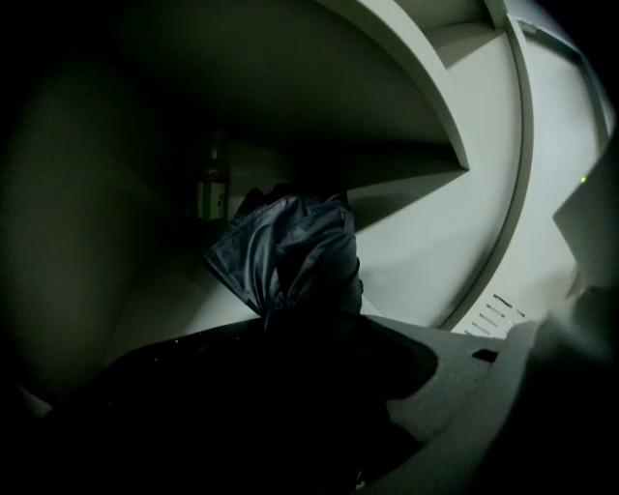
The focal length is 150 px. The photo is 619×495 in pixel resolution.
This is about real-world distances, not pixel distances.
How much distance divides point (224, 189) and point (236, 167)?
6.8cm

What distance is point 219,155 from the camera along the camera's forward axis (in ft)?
0.767

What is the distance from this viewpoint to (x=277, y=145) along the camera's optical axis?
0.312 m

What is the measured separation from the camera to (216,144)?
0.218 meters

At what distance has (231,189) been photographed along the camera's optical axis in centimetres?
32.1

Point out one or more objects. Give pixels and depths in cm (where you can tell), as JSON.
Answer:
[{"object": "dark folded umbrella", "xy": [290, 251]}, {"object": "bottle", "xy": [214, 188], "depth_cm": 25.0}]

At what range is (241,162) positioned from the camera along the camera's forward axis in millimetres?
300

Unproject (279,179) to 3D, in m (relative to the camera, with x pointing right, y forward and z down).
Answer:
(-0.082, 0.353, -0.174)

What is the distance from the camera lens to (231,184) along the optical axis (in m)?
0.316

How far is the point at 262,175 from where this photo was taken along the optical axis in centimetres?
33.4

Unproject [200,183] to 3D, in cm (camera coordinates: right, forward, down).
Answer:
(-21.7, 23.4, -12.5)

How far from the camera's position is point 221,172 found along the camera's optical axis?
0.831 feet
